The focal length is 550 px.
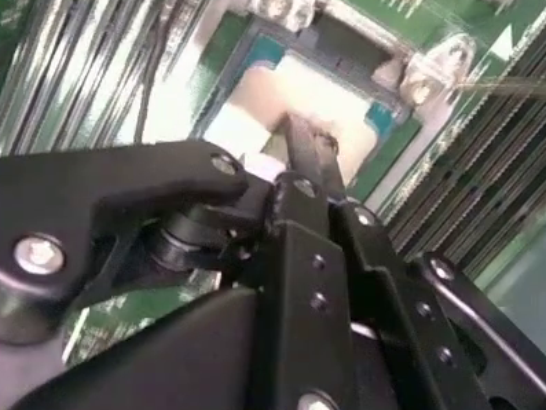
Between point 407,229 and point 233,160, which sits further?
point 407,229

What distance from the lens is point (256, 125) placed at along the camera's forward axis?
15.2 cm

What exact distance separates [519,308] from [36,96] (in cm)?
16.3

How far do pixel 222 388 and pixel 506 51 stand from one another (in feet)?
0.42

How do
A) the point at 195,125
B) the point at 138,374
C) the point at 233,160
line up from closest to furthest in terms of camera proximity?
the point at 138,374 → the point at 233,160 → the point at 195,125

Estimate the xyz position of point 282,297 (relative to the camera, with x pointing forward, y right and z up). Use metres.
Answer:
(0.079, 0.001, -0.013)

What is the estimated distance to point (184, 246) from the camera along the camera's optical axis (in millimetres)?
107

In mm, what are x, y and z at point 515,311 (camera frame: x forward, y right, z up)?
(180, 79, -35)

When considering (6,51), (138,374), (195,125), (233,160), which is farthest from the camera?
(195,125)

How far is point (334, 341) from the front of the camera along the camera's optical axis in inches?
3.00

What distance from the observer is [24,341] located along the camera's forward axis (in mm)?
66

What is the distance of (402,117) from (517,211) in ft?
0.17

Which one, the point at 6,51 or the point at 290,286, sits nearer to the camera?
the point at 290,286

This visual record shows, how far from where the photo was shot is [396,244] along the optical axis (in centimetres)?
18.0

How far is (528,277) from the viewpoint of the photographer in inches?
7.12

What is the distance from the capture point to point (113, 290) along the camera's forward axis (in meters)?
0.10

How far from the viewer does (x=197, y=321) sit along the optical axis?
0.08m

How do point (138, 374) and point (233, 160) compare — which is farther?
point (233, 160)

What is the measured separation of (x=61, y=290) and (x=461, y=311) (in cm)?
7.8

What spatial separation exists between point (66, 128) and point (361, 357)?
111 mm

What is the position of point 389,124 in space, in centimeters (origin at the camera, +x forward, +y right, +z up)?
(15.8, 3.4, 2.3)

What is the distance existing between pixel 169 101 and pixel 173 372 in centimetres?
10.2

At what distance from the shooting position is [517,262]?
0.610 ft
